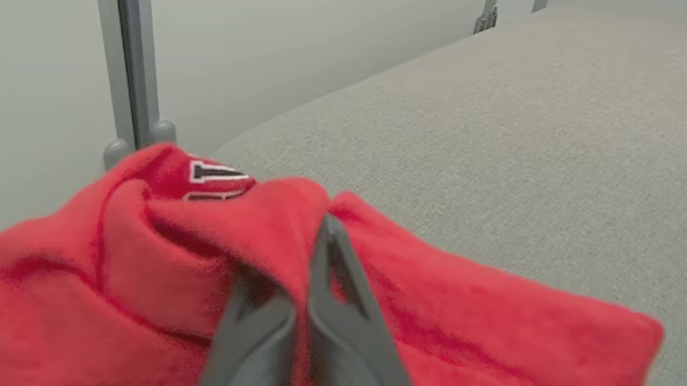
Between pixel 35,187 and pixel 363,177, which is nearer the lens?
Pretty sure it's pixel 363,177.
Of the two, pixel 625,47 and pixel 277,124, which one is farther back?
My answer is pixel 625,47.
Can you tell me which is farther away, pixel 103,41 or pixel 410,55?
Pixel 410,55.
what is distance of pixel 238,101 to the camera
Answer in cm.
It's roughly 92.9 cm from the lens.
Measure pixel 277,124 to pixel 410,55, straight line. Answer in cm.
approx 79.7 cm
